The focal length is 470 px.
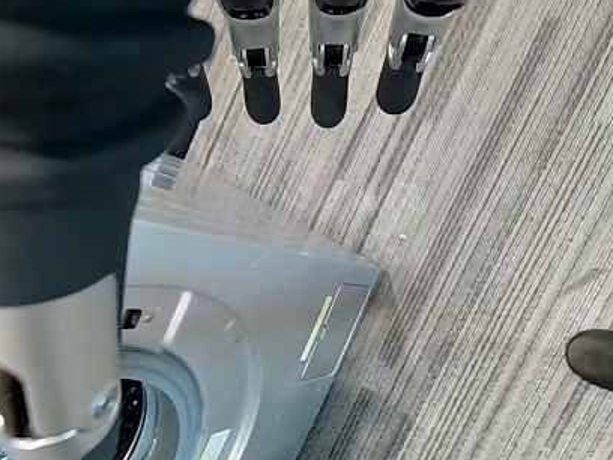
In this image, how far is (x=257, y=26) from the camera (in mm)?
142

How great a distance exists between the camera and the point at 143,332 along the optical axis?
1.173 feet

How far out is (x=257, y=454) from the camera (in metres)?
0.56

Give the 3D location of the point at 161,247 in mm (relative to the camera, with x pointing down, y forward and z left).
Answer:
(13, 345, 107)

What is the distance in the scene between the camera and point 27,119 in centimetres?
5.2

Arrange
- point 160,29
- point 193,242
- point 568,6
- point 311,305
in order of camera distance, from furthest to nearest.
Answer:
point 568,6 > point 311,305 > point 193,242 > point 160,29

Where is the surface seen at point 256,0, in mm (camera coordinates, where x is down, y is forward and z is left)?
(-59, 123, 13)

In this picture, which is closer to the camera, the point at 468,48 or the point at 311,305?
the point at 311,305

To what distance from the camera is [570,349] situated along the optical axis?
0.59 meters

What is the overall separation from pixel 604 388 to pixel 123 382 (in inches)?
21.32

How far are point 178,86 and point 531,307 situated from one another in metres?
0.61

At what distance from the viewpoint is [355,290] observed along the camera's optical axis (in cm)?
59.7

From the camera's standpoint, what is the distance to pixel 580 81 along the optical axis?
25.05 inches

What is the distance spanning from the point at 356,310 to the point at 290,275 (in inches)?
6.37

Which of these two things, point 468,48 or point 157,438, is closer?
point 157,438

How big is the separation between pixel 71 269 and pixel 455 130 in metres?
0.71

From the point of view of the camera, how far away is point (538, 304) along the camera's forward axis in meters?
0.62

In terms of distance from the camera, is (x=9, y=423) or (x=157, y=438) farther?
(x=157, y=438)

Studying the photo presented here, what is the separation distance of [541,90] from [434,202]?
20.0 centimetres

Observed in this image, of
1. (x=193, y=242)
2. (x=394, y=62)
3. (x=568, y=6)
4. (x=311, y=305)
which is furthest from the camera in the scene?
(x=568, y=6)

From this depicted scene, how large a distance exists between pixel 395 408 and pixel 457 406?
8.9cm

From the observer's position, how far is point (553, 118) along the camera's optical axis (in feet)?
2.12

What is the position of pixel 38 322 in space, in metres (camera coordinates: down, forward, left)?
(0.013, 0.065, 0.037)
